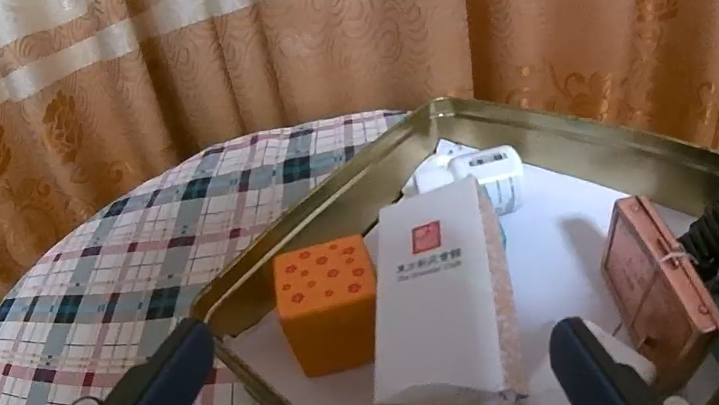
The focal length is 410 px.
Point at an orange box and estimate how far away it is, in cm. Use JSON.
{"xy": [326, 303], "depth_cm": 14.0}
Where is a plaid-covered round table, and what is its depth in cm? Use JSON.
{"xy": [81, 317], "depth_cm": 20.5}
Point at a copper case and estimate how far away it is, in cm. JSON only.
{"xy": [658, 283], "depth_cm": 12.2}
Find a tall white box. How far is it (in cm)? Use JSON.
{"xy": [439, 303], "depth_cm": 12.2}
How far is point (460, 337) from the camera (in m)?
0.112
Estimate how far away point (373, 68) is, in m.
0.366
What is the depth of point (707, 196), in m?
0.169
